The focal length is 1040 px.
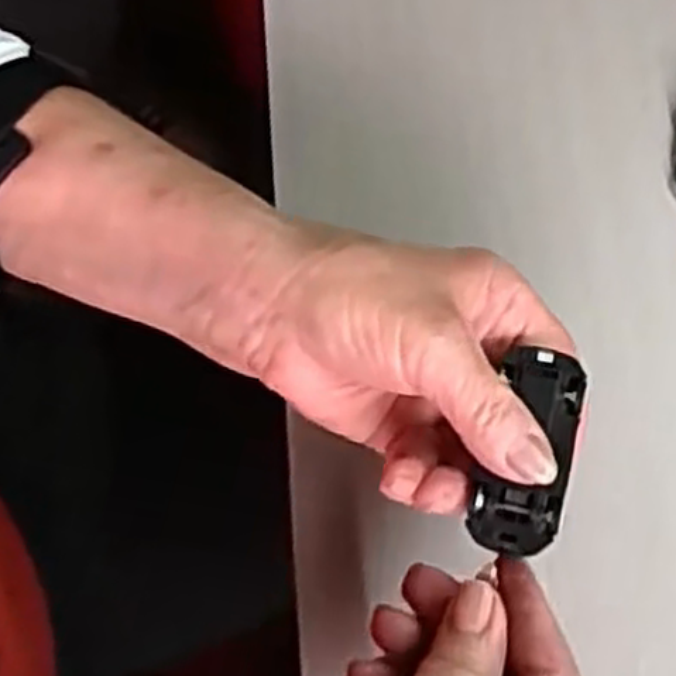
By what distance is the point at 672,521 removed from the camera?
16.77 inches

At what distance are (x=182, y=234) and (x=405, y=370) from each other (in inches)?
3.33

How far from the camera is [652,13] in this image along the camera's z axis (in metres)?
0.471

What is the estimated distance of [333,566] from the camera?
0.407 metres

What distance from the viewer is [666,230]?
17.62 inches

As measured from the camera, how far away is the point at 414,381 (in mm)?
322

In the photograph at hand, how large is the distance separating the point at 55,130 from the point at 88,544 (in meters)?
0.288

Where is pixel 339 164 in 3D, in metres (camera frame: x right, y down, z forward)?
(0.001, -0.079, 0.471)

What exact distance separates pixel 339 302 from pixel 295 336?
2.3 cm

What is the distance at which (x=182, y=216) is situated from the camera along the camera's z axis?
339 millimetres

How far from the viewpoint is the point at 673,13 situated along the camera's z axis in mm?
474

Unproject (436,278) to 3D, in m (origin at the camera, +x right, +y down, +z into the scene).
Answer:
(0.032, -0.019, 0.332)

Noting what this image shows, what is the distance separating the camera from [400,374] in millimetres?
323

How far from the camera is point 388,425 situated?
36.3 centimetres

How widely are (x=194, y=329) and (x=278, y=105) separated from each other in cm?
16.2

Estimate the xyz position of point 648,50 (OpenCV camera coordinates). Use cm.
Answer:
(14.7, -13.6, 46.7)
